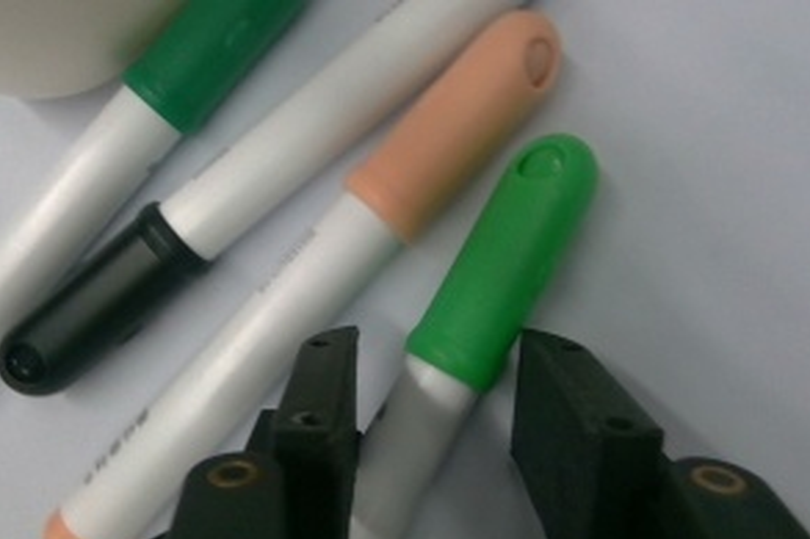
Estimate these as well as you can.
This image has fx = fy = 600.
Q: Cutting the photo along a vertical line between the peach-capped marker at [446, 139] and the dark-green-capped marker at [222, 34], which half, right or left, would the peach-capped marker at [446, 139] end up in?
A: right
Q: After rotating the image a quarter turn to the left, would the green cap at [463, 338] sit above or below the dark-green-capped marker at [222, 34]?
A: above
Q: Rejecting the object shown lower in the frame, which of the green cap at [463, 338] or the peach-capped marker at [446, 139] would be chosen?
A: the peach-capped marker
